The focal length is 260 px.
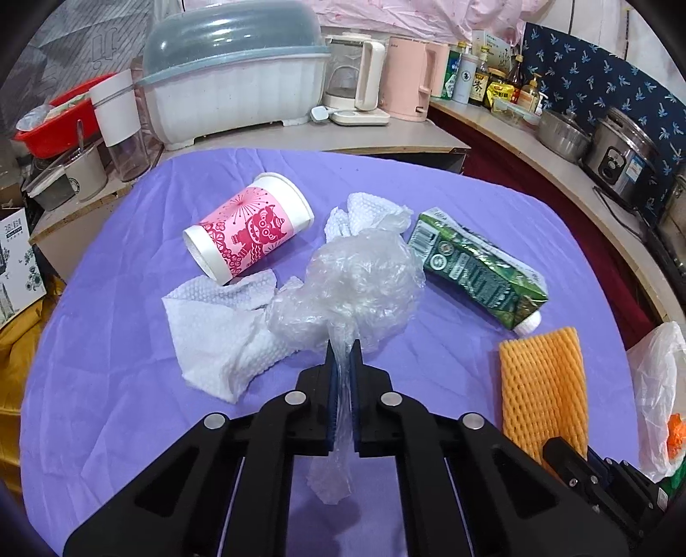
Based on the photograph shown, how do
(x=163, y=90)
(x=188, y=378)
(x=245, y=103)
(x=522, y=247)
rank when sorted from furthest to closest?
(x=245, y=103) → (x=163, y=90) → (x=522, y=247) → (x=188, y=378)

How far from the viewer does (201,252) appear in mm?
155

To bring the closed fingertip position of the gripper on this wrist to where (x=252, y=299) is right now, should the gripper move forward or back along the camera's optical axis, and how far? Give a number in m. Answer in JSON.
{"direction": "forward", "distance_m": 0.045}

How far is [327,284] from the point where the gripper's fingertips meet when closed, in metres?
0.033

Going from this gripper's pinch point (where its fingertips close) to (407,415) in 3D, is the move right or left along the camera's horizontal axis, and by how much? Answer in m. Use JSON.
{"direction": "right", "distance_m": 0.019}

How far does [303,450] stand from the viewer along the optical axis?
0.218 ft

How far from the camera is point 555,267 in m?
0.252

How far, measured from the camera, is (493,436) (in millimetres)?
56

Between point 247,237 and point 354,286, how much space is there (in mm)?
86

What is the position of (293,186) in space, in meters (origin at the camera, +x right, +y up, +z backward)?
(-0.038, 0.068, -0.186)

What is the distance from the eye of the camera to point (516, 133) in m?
0.561

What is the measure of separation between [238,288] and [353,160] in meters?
0.242

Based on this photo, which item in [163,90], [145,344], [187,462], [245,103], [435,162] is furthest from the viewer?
[435,162]

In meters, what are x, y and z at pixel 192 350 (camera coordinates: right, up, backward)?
(-0.091, -0.044, -0.136)

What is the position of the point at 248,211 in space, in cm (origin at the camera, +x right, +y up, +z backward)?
(-6.6, 4.6, -17.0)

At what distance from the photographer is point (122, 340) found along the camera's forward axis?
0.479ft

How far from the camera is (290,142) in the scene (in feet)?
1.433

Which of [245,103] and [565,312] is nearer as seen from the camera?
[565,312]

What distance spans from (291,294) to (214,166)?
276mm

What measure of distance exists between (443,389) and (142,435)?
203 millimetres

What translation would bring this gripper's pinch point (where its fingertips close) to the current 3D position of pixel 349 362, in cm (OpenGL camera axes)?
(0.3, 0.0, 2.5)

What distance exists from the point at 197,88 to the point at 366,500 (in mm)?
584

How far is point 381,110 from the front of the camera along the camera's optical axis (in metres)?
0.551

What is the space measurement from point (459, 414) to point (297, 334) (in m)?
0.120

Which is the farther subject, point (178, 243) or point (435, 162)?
point (435, 162)

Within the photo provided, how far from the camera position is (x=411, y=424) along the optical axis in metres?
0.065

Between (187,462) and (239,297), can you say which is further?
(239,297)
